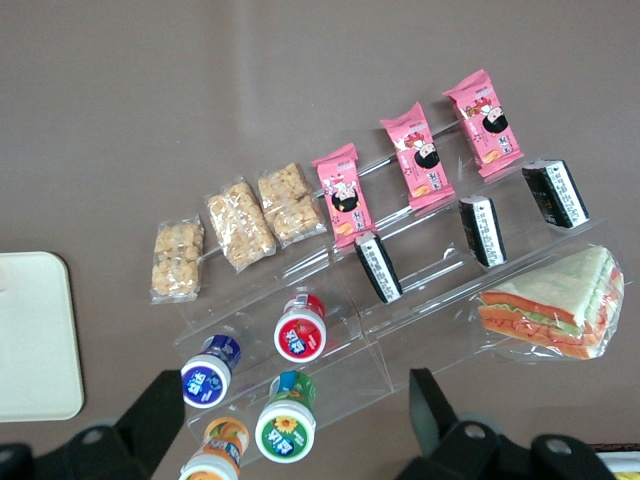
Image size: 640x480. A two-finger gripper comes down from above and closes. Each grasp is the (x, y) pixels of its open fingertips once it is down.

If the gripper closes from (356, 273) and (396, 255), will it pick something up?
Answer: Yes

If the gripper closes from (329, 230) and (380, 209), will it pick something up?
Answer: No

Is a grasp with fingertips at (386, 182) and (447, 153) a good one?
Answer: Yes

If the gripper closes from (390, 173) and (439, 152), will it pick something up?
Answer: Yes

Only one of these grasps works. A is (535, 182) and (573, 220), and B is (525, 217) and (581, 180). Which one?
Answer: B

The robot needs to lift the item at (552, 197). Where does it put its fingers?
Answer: [[522, 203], [584, 191]]

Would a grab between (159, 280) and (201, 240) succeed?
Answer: No

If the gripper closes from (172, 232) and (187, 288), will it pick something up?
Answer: No

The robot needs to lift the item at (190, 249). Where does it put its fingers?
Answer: [[151, 261], [209, 260]]

